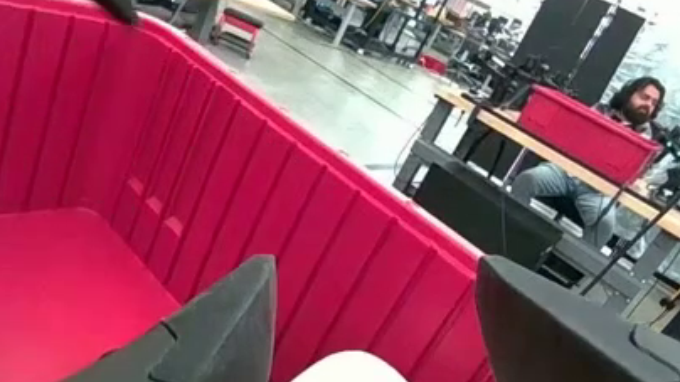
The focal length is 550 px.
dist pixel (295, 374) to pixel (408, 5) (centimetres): 628.5
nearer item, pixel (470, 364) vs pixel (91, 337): pixel (470, 364)
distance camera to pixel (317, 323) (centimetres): 39.3
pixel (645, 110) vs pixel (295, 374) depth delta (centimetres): 259.4
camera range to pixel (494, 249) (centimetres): 226.1
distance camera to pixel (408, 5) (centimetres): 621.4
